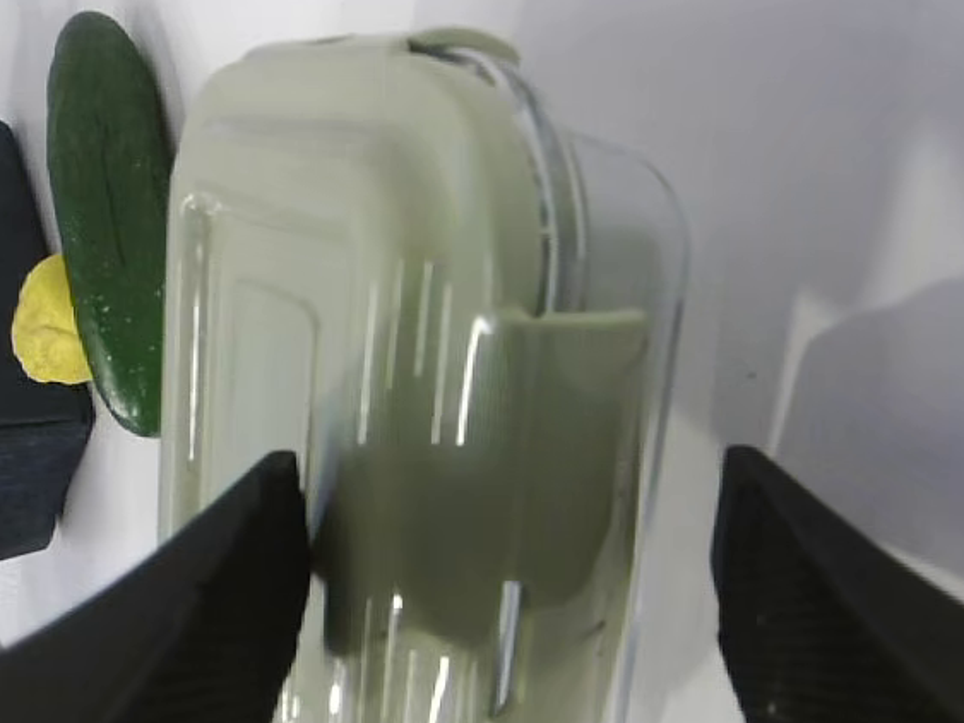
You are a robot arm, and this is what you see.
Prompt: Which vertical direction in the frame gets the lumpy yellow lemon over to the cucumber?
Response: up

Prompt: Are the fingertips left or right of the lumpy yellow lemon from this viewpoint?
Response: right

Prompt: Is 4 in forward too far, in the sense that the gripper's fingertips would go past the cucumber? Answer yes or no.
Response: no

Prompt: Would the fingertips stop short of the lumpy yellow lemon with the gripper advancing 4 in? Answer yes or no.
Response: yes

